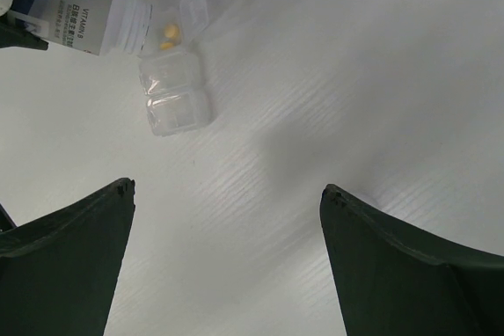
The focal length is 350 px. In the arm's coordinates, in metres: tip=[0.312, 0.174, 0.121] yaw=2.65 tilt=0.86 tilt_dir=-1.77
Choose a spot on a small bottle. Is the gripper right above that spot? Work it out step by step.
Small bottle: pixel (70, 3)
Going straight down, the gripper lands at: (273, 164)
Offset right in the picture ≈ -0.100 m
Offset up in the picture ≈ 0.096 m
Picture right, in the arm's axes = (cos(yaw), sin(yaw)) = (cos(2.65), sin(2.65)) = (-0.882, 0.472)
Picture up, in the arm's axes = (-sin(yaw), cos(yaw)) = (-0.472, -0.882)
Move = offset right * picture right + offset up * picture up = -0.100 * (-0.882, 0.472) + 0.096 * (-0.472, -0.882) = (0.043, -0.132) m
New position = tip + move = (0.312, 0.174) + (0.043, -0.132) = (0.355, 0.042) m
Length of the move = sqrt(0.043^2 + (-0.132)^2) = 0.139 m
Lined up (within 0.02 m)? 0.139 >= 0.02, so no
